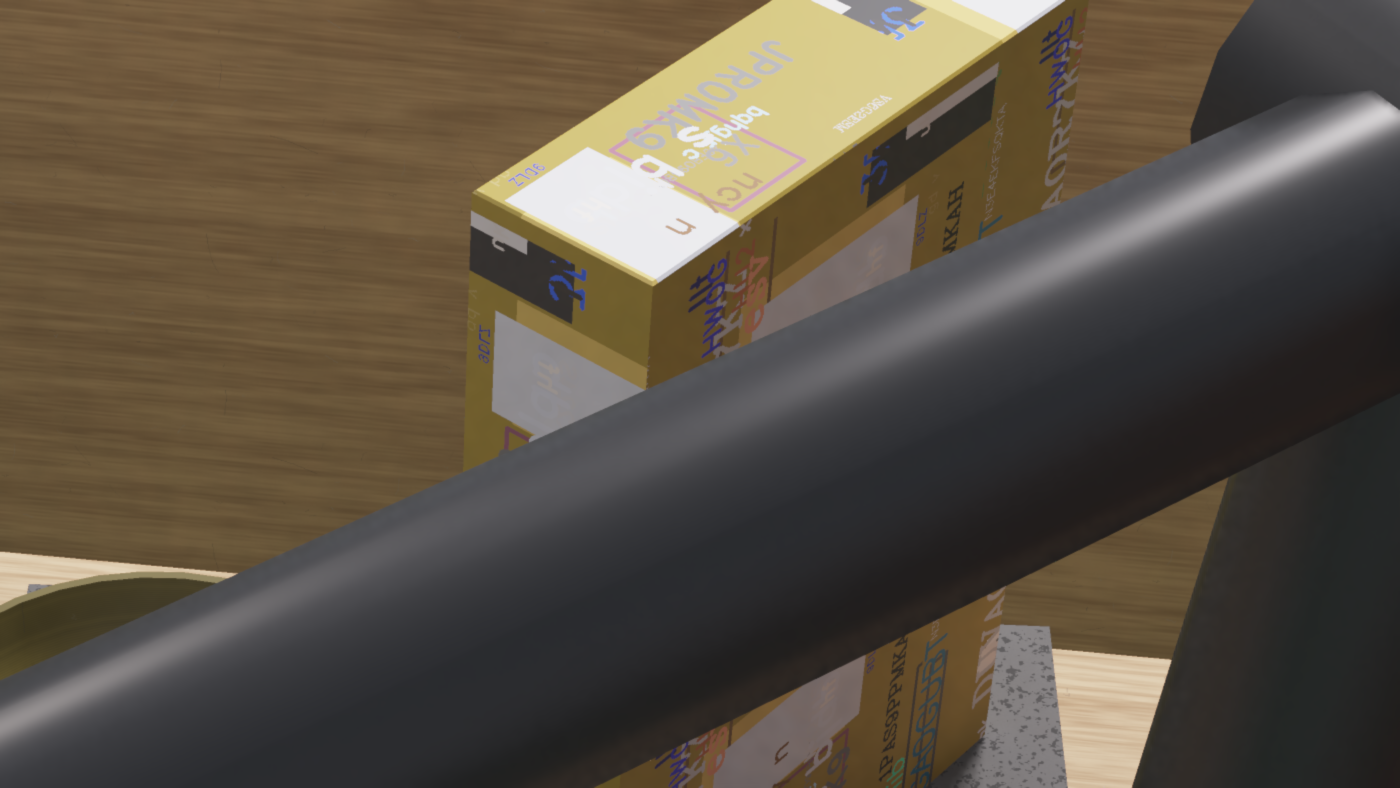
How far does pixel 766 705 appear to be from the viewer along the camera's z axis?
1134 mm

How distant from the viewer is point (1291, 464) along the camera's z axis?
73.9cm

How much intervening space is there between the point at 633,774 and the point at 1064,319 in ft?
1.452

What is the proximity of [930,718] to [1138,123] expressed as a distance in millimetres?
446

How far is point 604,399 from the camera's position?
3.308 feet

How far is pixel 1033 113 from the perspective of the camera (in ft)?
3.637

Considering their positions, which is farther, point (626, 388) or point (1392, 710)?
point (626, 388)

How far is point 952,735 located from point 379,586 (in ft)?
2.134

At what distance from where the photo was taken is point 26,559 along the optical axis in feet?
4.323

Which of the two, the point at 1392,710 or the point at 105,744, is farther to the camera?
the point at 1392,710

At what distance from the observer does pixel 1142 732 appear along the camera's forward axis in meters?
1.284

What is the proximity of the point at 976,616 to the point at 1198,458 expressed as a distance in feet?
1.824

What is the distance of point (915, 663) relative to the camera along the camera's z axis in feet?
3.959

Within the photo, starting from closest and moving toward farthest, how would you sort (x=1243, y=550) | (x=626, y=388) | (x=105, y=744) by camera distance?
(x=105, y=744) < (x=1243, y=550) < (x=626, y=388)

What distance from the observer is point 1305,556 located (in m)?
0.743

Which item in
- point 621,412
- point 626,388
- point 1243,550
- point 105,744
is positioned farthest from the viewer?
point 626,388

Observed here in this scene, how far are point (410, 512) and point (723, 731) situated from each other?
1.605 ft

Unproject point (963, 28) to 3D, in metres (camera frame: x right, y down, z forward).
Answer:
(0.072, -0.099, 1.078)

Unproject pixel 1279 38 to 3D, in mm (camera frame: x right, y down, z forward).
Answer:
(105, -64, 717)

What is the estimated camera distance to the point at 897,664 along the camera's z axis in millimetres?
1196

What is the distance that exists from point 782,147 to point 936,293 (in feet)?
1.192

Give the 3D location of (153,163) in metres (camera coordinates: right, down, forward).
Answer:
(-0.229, -0.097, 1.660)
